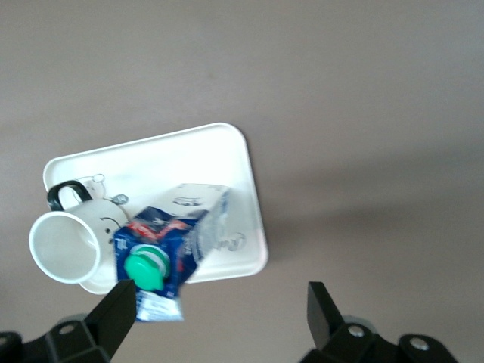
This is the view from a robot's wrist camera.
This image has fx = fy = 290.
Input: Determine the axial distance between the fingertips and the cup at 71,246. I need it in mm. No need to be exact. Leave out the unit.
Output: 250
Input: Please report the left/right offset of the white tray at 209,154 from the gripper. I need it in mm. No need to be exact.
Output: 34 to the left
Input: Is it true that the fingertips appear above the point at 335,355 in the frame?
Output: yes
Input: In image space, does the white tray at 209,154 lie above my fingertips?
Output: yes
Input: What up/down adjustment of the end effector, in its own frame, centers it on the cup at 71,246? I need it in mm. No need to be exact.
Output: 61 down
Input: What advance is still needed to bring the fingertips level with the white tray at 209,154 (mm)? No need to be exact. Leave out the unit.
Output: 243
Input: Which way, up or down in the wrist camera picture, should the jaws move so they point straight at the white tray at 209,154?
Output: up
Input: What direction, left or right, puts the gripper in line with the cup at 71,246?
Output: left
